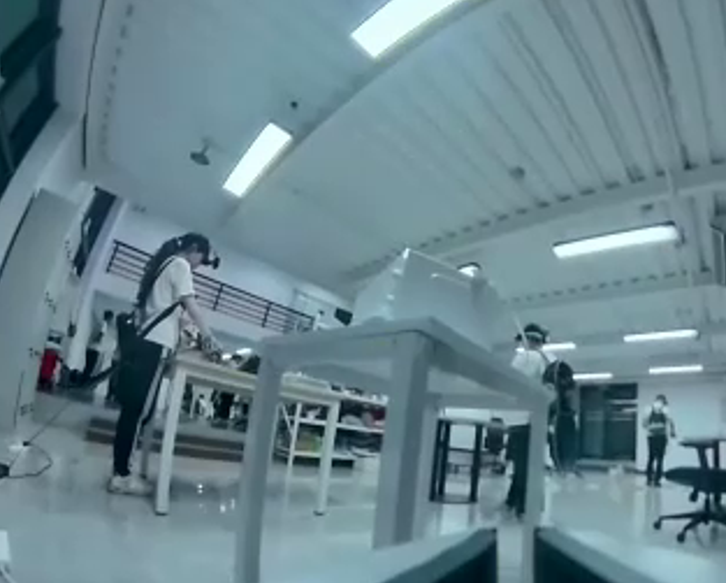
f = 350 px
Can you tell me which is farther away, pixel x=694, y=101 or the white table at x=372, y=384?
pixel x=694, y=101
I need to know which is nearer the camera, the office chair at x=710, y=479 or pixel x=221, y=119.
office chair at x=710, y=479
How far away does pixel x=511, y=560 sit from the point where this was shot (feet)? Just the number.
3.6
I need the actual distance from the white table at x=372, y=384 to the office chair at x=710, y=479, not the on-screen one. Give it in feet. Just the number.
6.7
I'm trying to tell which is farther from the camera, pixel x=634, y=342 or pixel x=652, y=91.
pixel x=634, y=342
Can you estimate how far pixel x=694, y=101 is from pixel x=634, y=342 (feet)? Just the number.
9.8
